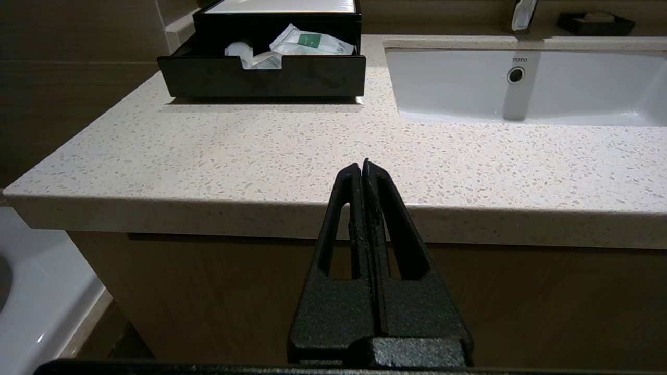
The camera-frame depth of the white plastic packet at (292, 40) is 40.7 cm.
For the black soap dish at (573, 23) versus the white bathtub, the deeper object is the black soap dish.
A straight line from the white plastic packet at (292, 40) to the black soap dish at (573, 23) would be 54.4 cm long.
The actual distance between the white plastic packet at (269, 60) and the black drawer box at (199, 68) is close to 7.6 cm.
